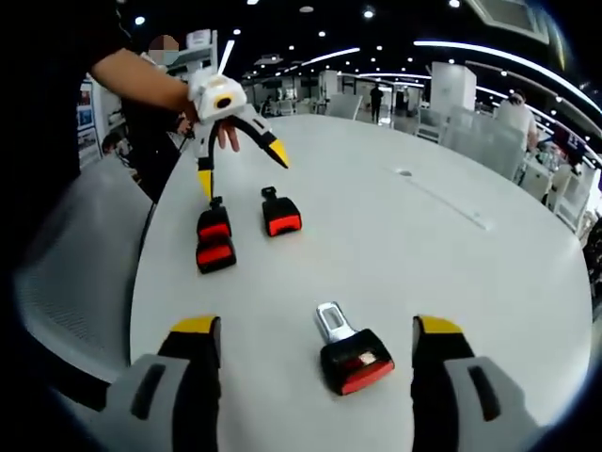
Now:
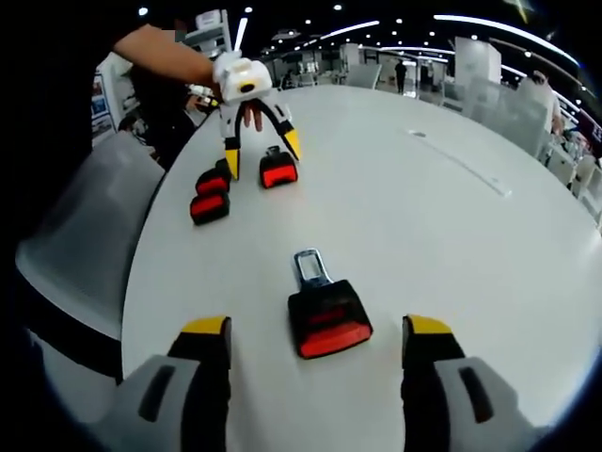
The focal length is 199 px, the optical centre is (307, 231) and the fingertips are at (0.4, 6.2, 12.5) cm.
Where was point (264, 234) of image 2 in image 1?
[278, 286]
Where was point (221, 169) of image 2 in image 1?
[219, 212]
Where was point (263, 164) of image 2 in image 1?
[267, 212]
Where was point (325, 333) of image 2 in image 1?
[357, 373]
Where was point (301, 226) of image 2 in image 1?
[312, 277]
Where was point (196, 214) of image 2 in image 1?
[203, 263]
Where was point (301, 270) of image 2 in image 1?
[324, 322]
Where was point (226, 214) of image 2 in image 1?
[233, 263]
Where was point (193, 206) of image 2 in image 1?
[199, 255]
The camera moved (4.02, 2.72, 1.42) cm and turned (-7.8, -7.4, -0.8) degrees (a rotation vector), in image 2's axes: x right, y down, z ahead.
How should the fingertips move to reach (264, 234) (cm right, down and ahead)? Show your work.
Same point in image 1: (278, 286)
Lens distortion: small
Without the rotation = (278, 286) rotated by (7.8, 7.4, 0.8) degrees = (304, 257)
Shift in x = 304 - 264 = 40 px
Pixels from centre = 304 - 307 = -3 px
Depth = (focal length · move right - pixels from centre · move ahead) / shift = (199 · 4.02 - (-3) · 1.42) / 40 = (799.98 - (-4.26)) / 40 = 804.24 / 40 = 20.1 cm
Right of the camera = (x - centre x) · depth / focal length = (264 - 307) · 20.1 / 199 = -4.3 cm
Down from the camera = (y - centre y) · depth / focal length = (234 - 231) · 20.1 / 199 = 0.3 cm
Offset = (right, down, depth) - fingertips = (-4.3, 0.3, 20.1) - (0.4, 6.2, 12.5) = (-4.7, -5.9, 7.6) cm
Between the fingers? no
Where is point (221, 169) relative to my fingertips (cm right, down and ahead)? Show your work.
Same point in image 1: (219, 212)
Lens distortion: too large to triangulate
Depth by eye ≈ 28.7 cm
Right of the camera ≈ -13.8 cm
Down from the camera ≈ -10.0 cm
Offset = (right, down, depth) - fingertips = (-13.8, -10.0, 28.7) - (0.4, 6.2, 12.5) = (-14.2, -16.2, 16.2) cm
Between the fingers? no
